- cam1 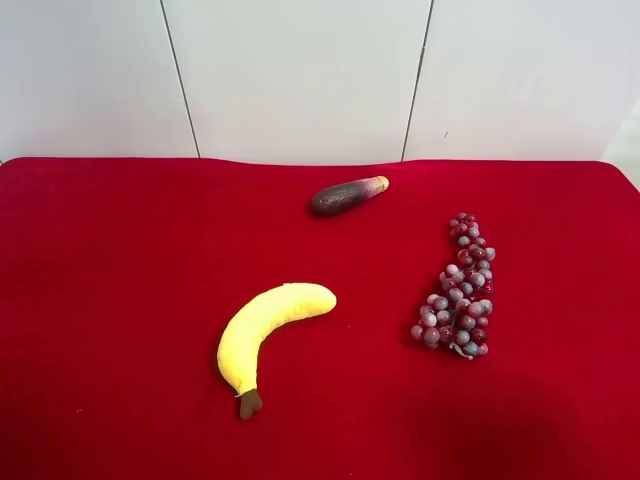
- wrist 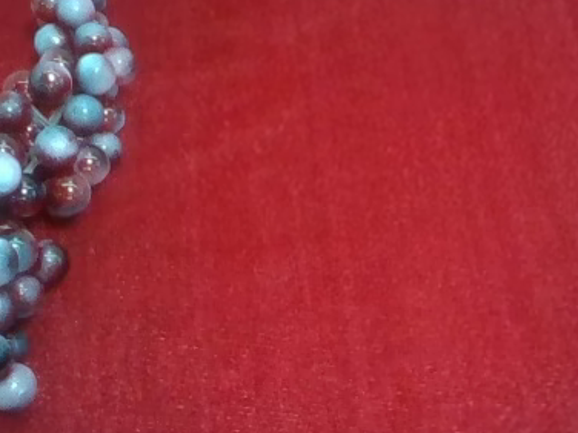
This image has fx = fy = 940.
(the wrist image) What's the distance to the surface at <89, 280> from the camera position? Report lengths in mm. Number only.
392

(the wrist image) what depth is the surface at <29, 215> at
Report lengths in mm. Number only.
411

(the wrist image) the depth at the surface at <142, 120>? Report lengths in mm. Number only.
436

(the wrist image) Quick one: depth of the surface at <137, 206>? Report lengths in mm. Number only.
410

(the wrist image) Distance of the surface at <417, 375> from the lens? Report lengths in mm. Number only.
355

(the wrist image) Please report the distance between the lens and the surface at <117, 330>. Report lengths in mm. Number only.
377

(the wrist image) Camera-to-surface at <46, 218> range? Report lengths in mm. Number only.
411

